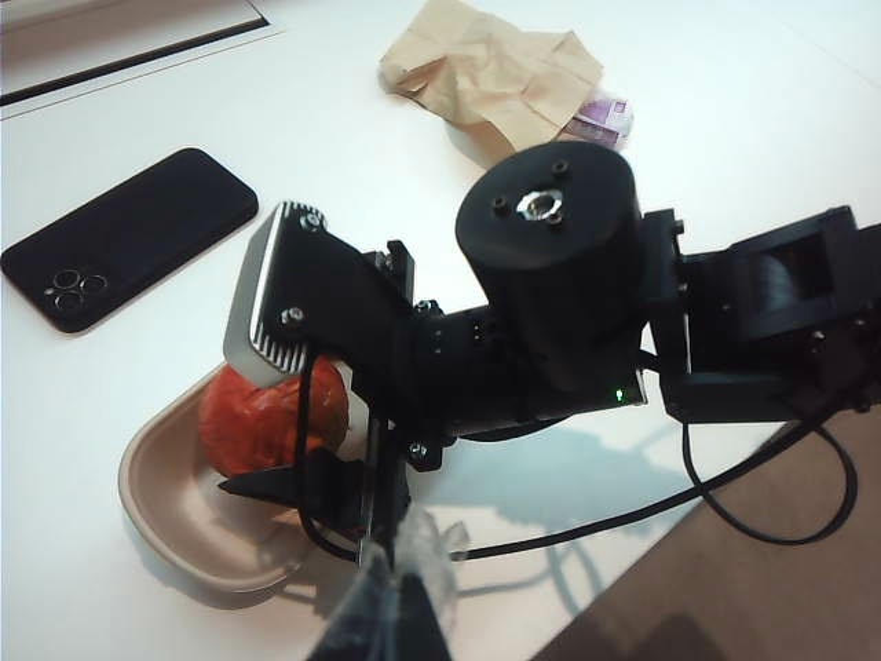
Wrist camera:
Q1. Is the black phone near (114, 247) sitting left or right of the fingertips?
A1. Left, that's it.

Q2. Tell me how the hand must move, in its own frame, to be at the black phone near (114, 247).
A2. Shift 22.7 cm left, 8.0 cm down and 34.2 cm forward.

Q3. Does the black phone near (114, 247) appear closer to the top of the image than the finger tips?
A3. Yep.

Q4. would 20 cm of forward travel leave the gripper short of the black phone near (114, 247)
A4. Yep.

